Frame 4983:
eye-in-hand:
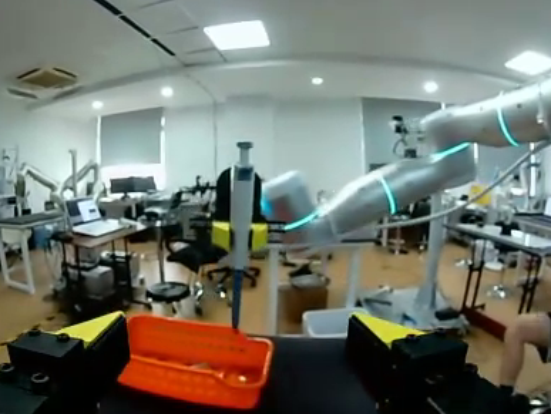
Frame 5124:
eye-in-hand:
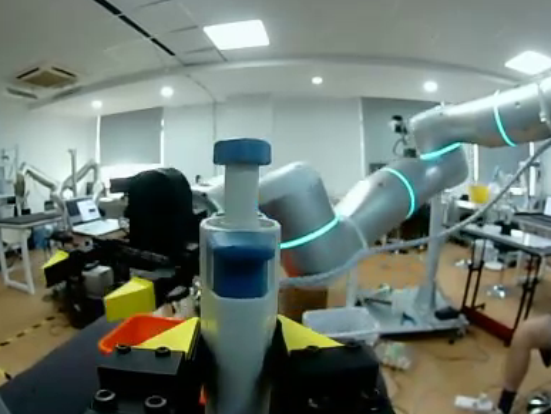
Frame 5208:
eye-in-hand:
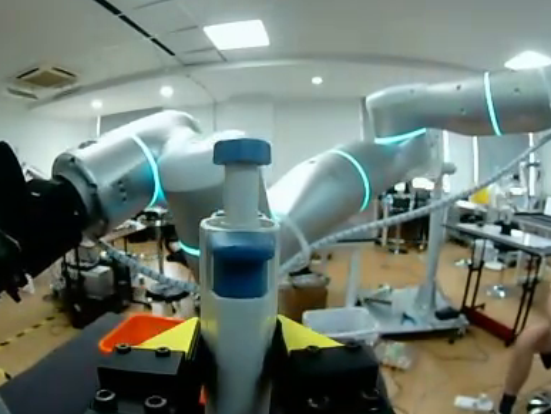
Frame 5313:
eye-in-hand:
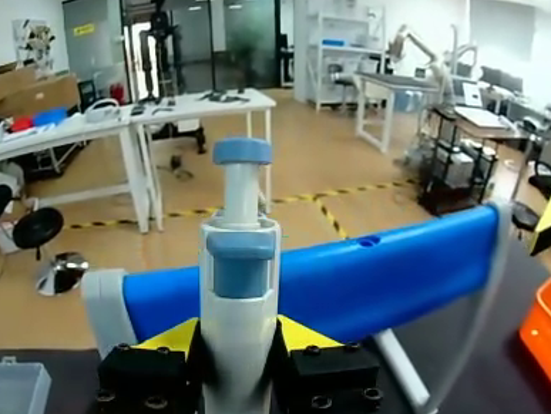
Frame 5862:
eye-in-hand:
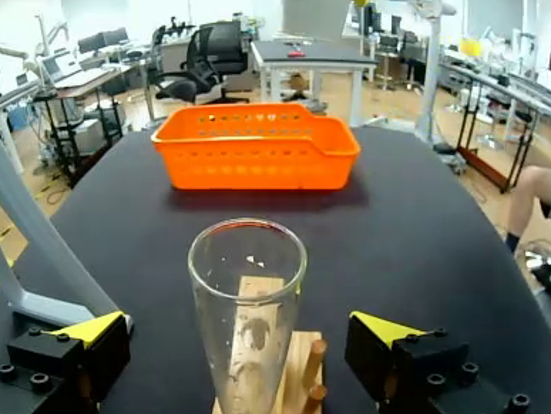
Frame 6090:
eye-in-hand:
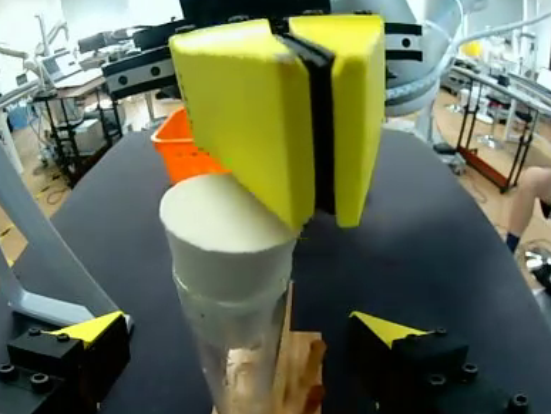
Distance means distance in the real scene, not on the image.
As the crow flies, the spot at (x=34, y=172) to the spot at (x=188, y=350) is 2.85 m.
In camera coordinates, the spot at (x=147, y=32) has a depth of 0.10 m.
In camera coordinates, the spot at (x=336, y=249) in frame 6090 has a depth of 0.35 m.
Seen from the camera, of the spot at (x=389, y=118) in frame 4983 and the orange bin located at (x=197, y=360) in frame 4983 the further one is the spot at (x=389, y=118) in frame 4983.
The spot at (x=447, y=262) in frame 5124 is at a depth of 3.59 m.
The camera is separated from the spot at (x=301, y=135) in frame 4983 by 5.19 m.
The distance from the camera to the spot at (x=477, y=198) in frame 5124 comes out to 3.85 m.
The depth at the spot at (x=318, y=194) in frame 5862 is 0.44 m.
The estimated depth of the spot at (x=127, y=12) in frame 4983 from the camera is 2.00 m.
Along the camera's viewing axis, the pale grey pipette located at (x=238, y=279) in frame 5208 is 0.10 m out.
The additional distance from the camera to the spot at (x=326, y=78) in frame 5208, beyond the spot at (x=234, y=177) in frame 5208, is 4.02 m.
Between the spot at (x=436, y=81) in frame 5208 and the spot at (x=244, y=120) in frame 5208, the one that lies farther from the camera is the spot at (x=244, y=120) in frame 5208.
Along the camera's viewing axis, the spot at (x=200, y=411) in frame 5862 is 0.19 m out.
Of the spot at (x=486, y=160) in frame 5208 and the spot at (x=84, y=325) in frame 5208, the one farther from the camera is the spot at (x=486, y=160) in frame 5208.
